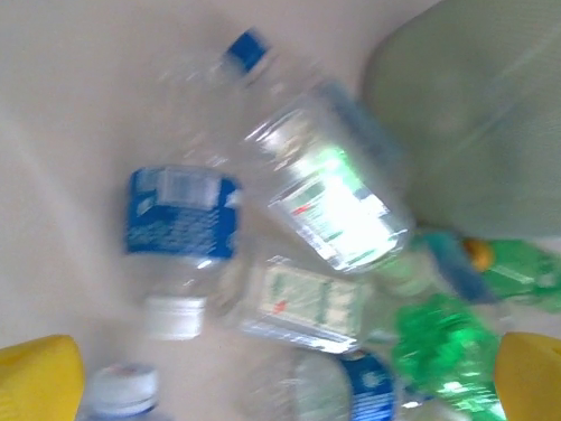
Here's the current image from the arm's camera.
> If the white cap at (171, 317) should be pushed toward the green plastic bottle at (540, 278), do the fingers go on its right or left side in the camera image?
Left.
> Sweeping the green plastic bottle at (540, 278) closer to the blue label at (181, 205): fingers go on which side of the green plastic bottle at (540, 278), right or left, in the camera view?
Right.
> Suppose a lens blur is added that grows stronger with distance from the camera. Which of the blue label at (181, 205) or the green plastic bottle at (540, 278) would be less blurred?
The blue label.
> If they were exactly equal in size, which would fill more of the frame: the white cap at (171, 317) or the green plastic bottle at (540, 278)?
The white cap.
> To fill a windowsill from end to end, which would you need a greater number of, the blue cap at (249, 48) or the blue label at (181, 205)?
The blue cap.
